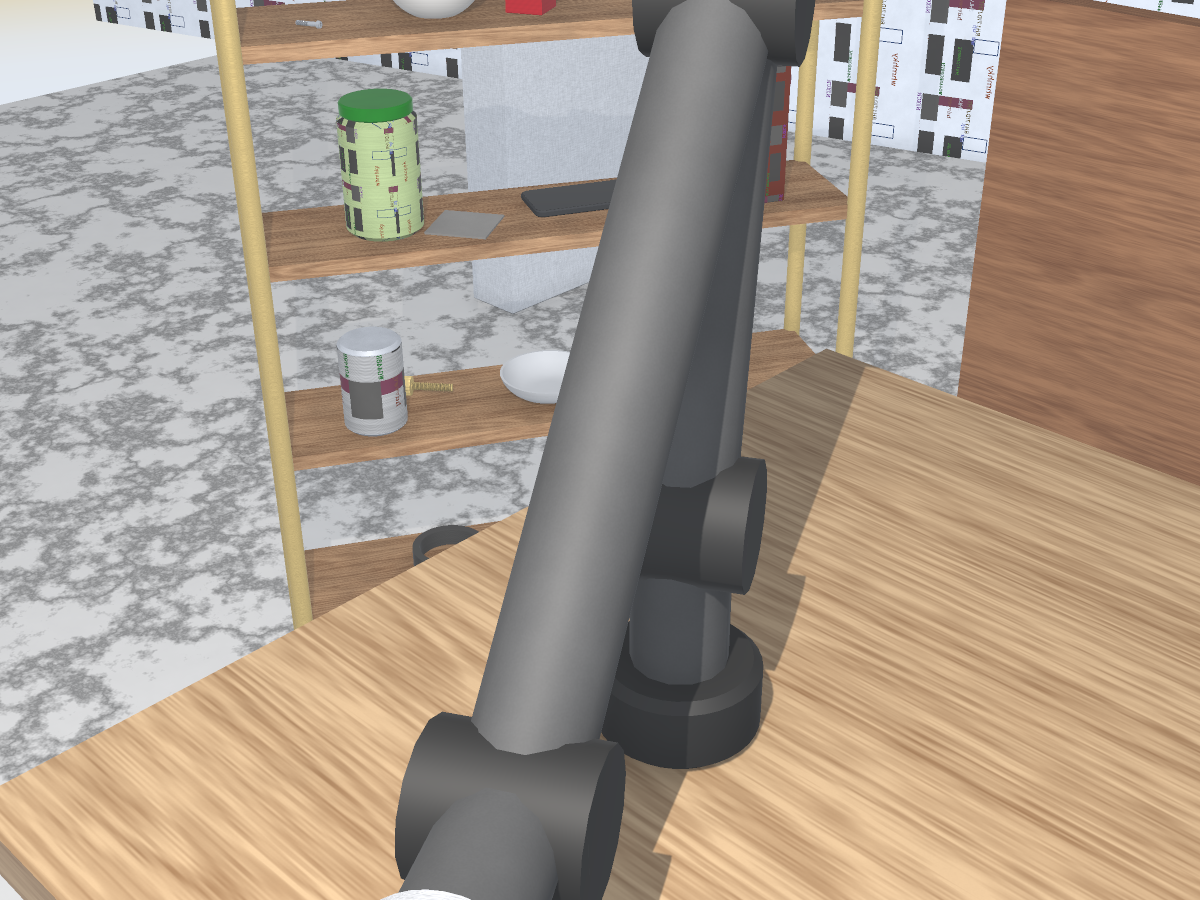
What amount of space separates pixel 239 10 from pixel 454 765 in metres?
1.33

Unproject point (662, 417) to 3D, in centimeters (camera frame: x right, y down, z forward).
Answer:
(2.0, -1.1, 48.5)

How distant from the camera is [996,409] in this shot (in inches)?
43.95

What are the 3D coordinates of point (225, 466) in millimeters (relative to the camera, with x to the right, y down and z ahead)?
(-662, 29, 2652)

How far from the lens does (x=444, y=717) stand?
0.47 m

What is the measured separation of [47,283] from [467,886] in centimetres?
323.8

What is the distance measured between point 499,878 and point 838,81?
3.96 m

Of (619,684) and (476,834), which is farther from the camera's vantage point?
(619,684)

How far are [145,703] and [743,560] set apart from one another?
5.568ft

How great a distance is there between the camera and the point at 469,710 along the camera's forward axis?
0.65 meters

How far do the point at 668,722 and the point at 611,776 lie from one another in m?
0.14

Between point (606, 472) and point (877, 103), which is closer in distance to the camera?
point (606, 472)

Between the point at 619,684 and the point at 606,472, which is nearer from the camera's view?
the point at 606,472

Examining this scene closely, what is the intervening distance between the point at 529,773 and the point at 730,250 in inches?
8.21

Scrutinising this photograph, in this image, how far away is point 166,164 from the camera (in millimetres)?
4069

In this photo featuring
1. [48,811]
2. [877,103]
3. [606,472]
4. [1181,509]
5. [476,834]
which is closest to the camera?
[476,834]

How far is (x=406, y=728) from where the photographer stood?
637 mm

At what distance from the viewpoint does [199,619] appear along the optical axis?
88.77 inches

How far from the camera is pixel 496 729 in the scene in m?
0.46

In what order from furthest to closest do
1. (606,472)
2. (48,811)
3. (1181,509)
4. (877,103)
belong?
(877,103) > (1181,509) > (48,811) > (606,472)

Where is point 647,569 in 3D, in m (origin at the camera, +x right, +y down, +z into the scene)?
(0.018, 0.046, 0.576)

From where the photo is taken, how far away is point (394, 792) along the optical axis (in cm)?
60.3

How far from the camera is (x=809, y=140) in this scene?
186.2cm
